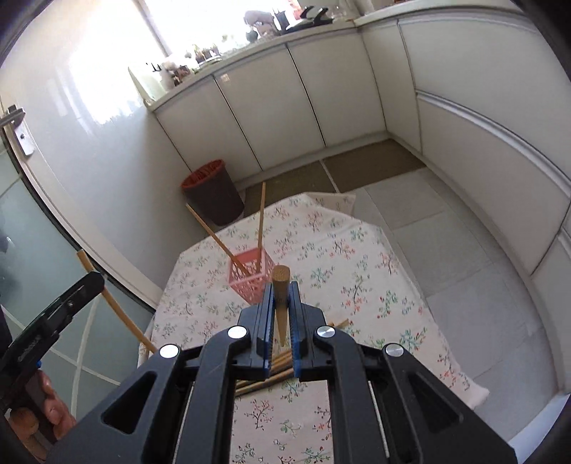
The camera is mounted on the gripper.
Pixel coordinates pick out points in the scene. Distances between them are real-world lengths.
range point [232, 255] to point [278, 161]: 0.970 m
point [232, 255] distance from viewpoint: 0.415 m
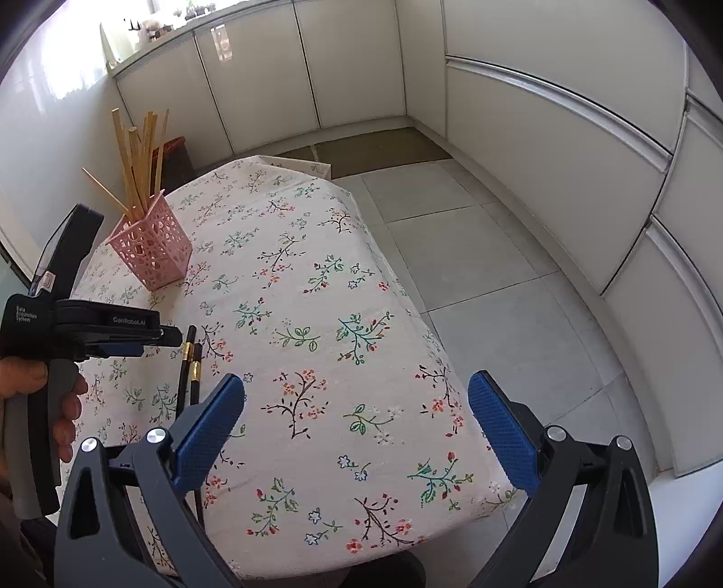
range point [412, 61] to point [478, 144]: 0.516 m
point [565, 274] distance from viewpoint: 0.547 m
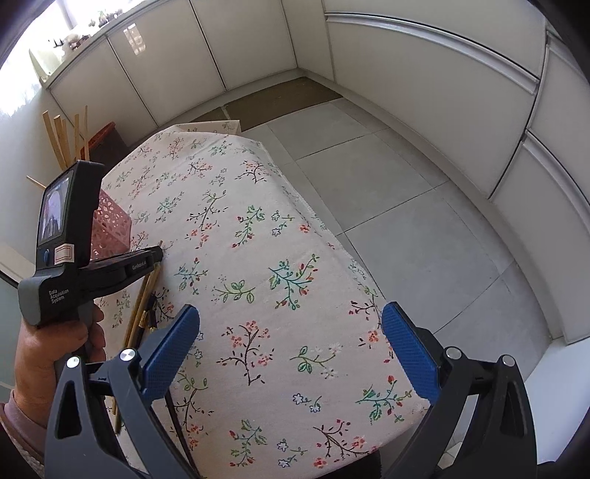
range point [417, 314] to point [414, 398]: 0.307 m
point [284, 179] distance from viewpoint: 0.313 m
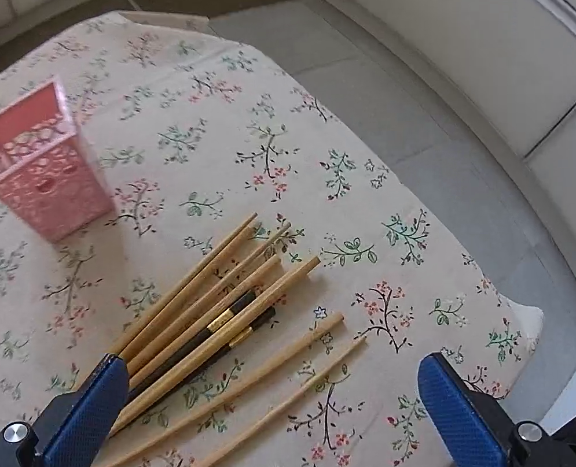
range point [370, 222] to point [367, 174]: 0.049 m
point [367, 174] distance from viewpoint: 0.316 m
